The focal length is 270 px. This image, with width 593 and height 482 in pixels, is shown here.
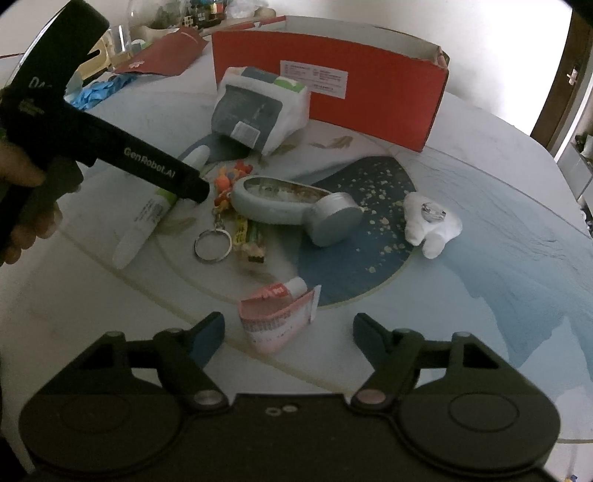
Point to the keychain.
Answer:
[225,207]

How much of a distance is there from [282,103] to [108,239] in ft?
0.627

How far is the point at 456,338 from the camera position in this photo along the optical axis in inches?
3.22

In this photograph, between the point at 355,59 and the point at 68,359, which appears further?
the point at 355,59

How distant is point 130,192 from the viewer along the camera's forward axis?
232 millimetres

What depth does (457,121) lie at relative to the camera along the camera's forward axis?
34.8cm

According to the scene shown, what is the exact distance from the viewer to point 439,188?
0.803ft

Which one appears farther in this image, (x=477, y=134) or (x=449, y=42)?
(x=449, y=42)

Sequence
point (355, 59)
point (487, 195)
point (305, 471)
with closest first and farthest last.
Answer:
point (305, 471) → point (355, 59) → point (487, 195)

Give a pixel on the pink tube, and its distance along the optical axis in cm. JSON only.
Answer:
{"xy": [277, 315], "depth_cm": 13.4}

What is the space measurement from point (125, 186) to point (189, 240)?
0.115m

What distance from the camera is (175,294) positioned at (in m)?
0.173

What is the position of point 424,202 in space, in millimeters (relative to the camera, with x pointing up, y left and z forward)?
(39, -104, 193)

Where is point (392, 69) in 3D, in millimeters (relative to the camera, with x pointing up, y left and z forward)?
(181, -100, 215)

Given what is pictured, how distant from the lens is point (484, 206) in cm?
23.4

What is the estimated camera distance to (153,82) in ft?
1.403

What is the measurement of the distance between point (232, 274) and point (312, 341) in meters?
0.070

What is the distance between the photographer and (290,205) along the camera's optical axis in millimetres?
180

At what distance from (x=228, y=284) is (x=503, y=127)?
1.822ft
